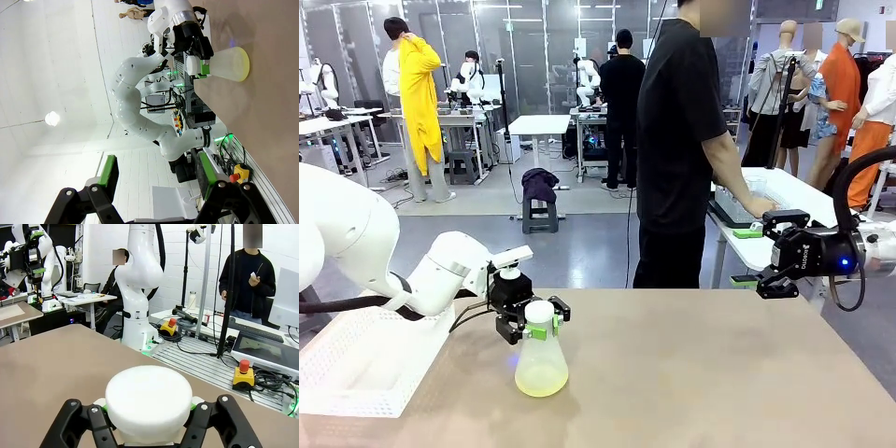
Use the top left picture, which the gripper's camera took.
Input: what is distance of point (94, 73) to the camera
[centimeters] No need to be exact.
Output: 400 centimeters
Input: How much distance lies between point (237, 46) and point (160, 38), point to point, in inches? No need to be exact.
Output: 9 inches
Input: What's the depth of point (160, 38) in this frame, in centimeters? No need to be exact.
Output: 46 centimeters
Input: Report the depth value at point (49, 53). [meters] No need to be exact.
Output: 3.56 meters
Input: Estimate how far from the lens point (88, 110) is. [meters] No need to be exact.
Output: 4.34 meters
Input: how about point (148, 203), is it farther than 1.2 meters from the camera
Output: Yes
